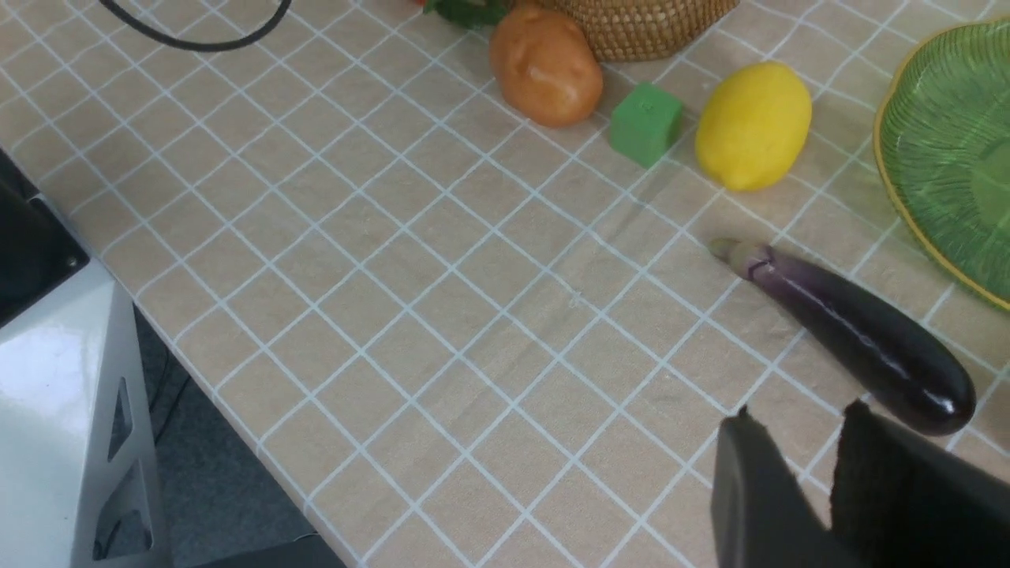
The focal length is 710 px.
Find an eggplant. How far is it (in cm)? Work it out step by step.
Location: (899, 361)
Endpoints: (825, 348), (873, 294)
Size in the image = √((873 − 825)² + (348 − 294)²) = 72 px
Actual size ≈ 3.9 cm
Depth = focal length × actual size / size in the image = 710 × 3.9 / 72 = 38.5 cm
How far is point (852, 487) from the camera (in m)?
0.102
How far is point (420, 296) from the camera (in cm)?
46.2
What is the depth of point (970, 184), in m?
0.466
